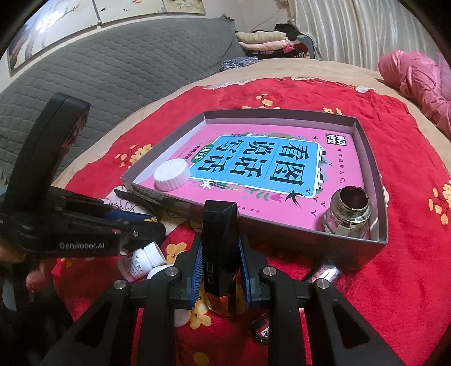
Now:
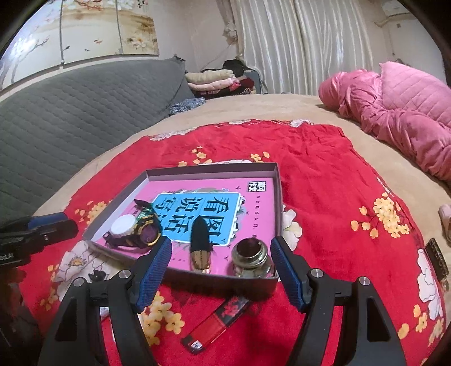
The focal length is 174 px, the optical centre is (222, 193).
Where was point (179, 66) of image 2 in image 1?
[228, 25]
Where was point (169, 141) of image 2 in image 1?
[227, 89]
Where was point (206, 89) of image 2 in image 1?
[258, 49]
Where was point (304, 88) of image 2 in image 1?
[359, 61]
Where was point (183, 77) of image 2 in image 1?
[234, 36]
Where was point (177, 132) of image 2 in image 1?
[234, 83]
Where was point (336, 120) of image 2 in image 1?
[398, 96]
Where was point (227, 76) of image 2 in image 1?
[280, 38]
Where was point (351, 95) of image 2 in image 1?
[413, 75]
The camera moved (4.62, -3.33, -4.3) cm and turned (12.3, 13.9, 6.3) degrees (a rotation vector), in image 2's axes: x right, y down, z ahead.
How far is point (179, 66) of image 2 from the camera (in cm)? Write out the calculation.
In image 1: (228, 25)
Lens distortion: too large to triangulate
Depth ≈ 145.8 cm
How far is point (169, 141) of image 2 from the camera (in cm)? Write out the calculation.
In image 1: (227, 89)
Lens distortion: too large to triangulate
Depth ≈ 60.7 cm
